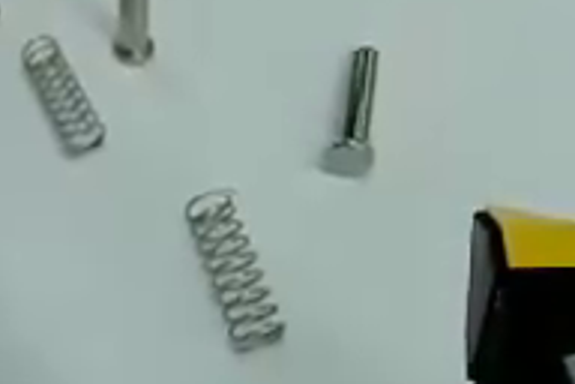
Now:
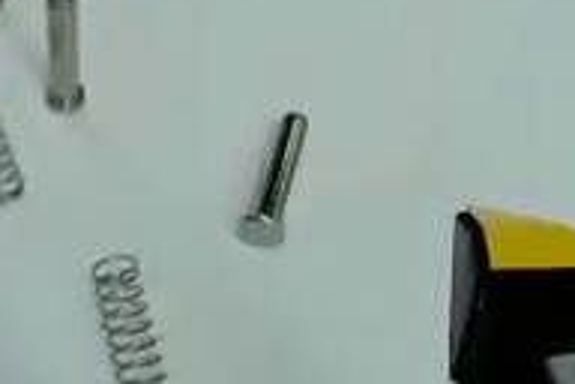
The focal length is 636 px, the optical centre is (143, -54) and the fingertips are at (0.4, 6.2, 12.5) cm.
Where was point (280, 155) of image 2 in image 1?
[358, 87]
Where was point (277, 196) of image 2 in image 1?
[358, 126]
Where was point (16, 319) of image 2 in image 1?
[109, 267]
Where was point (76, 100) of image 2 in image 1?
[146, 52]
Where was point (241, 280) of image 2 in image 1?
[334, 207]
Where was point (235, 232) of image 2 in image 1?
[319, 164]
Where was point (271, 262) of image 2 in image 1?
[360, 189]
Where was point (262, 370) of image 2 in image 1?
[367, 295]
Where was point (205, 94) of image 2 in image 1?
[273, 36]
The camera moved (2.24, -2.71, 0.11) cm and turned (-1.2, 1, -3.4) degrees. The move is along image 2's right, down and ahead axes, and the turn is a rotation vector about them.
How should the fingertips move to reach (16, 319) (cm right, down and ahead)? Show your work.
Match in image 1: (109, 267)
Lens distortion: too large to triangulate
Depth ~ 17.8 cm
Right of the camera ~ -4.1 cm
Down from the camera ~ 12.1 cm
Offset = (right, down, depth) - fingertips = (-4.1, 12.1, 17.8) - (0.4, 6.2, 12.5) = (-4.5, 5.9, 5.3) cm
Between the fingers? no
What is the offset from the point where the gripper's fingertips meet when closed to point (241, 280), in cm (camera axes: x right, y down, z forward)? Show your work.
Match in image 1: (334, 207)
Lens distortion: too large to triangulate
Depth ~ 19.5 cm
Right of the camera ~ 3.4 cm
Down from the camera ~ 11.5 cm
Offset = (right, down, depth) - fingertips = (3.4, 11.5, 19.5) - (0.4, 6.2, 12.5) = (3.0, 5.3, 7.0) cm
Between the fingers? no
